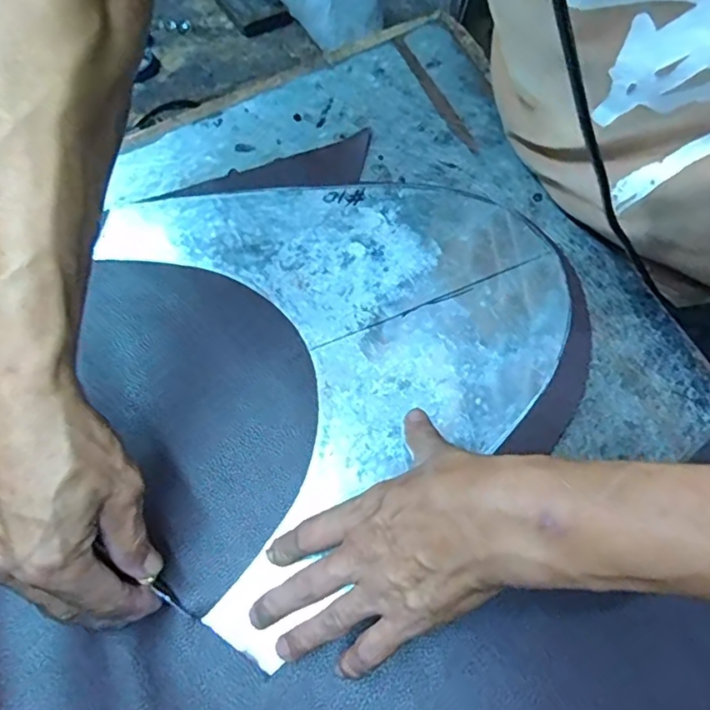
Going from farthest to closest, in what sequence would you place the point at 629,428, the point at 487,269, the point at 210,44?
the point at 210,44
the point at 487,269
the point at 629,428

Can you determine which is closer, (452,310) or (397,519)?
(397,519)

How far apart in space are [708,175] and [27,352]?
0.33 metres

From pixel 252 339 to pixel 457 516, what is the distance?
214 millimetres

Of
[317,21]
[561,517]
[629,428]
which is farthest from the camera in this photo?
[317,21]

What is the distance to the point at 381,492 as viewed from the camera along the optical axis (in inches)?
11.97

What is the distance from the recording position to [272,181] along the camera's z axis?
45.9cm

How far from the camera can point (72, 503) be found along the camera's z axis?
0.867ft

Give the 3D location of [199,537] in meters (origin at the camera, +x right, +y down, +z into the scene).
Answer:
(-0.096, 0.113, 0.360)

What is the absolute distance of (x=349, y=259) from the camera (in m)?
0.43

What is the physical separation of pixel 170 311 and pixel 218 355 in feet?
0.17

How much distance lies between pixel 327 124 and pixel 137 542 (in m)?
0.35

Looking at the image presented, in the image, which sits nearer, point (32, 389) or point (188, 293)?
point (32, 389)

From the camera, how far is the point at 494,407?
0.39 m

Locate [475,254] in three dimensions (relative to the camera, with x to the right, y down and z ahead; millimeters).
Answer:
(92, -77, 429)

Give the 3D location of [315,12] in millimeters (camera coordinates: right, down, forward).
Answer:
(-78, -674, 1100)

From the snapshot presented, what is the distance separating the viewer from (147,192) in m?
0.46

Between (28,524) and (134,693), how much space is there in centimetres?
13.6

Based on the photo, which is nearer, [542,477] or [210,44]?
[542,477]

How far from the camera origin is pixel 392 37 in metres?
0.51

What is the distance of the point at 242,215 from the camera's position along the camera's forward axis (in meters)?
0.45

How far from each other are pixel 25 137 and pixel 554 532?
28.7cm

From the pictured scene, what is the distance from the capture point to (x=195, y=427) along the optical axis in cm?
39.2
